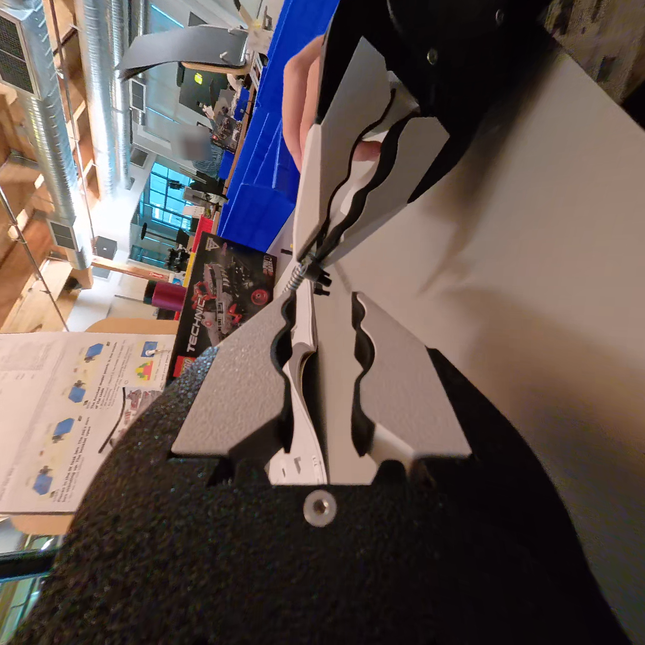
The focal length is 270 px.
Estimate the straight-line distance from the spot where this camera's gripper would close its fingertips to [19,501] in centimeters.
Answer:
57.8

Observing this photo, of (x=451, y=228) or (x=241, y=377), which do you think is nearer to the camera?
(x=241, y=377)

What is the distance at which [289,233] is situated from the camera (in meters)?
0.501

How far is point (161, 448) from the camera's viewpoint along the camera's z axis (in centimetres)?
6.4

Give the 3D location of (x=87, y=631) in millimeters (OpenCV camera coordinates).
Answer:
(-32, 43, 37)

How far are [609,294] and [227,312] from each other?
0.432 m

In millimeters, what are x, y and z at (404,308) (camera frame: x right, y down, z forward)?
(63, -11, 206)

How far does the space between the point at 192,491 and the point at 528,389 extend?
0.141 metres

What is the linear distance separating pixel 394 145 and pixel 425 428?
14.0cm

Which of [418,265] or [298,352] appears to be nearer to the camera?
[418,265]

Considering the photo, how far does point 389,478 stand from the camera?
0.190 feet

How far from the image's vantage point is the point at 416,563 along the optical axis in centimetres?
4.4

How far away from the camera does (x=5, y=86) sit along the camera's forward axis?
3147 millimetres

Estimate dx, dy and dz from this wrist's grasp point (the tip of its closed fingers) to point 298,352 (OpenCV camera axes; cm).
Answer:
(-2.6, 4.7, 14.1)

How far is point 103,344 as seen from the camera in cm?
50.4

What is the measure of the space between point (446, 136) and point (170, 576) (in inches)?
7.63

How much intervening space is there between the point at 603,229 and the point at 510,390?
7.9 cm

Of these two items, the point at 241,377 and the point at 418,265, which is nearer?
the point at 241,377

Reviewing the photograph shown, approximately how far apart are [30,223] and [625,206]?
677.8 cm

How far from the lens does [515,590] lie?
4.1 centimetres

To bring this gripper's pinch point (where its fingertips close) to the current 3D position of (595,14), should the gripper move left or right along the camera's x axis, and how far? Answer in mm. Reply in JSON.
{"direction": "right", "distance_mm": 486}

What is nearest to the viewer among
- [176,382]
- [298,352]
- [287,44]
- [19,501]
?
[176,382]

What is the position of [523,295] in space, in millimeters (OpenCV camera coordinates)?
(101, -13, 136)

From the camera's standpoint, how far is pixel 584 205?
0.123 m

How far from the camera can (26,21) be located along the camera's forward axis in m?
2.400

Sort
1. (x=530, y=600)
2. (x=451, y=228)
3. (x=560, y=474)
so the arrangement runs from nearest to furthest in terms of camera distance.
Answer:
(x=530, y=600)
(x=560, y=474)
(x=451, y=228)

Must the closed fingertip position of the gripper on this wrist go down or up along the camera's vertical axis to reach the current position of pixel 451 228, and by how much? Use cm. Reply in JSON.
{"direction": "up", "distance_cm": 4.9}
